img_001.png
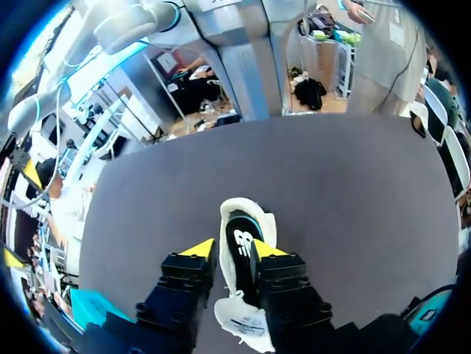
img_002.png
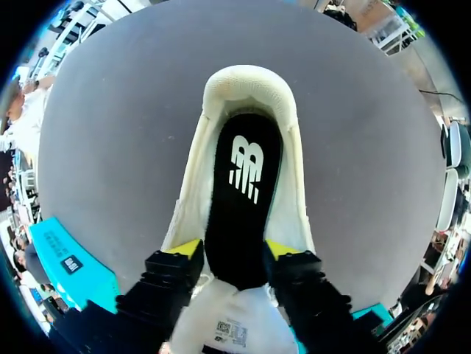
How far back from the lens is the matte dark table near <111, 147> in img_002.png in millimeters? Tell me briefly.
I'd say 190 mm.
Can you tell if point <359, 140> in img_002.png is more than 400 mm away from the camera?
No.
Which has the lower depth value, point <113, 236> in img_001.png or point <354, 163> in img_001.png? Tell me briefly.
Point <354, 163> in img_001.png.
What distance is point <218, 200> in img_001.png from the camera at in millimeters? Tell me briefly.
It's roughly 359 mm from the lens.
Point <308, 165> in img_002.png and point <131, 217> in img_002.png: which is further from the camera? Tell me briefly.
My answer is point <131, 217> in img_002.png.
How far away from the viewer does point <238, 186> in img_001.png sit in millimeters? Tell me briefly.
It's 362 mm away.
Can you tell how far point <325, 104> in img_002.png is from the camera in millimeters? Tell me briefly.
Somewhere near 162 mm.
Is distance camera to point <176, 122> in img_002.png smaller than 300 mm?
Yes.
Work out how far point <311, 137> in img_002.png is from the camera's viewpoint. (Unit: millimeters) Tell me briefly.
Depth: 169 mm.
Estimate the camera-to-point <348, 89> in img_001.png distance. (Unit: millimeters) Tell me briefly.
Estimated at 1256 mm.
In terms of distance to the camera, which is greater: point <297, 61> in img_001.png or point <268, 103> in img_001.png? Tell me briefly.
The farther one is point <297, 61> in img_001.png.
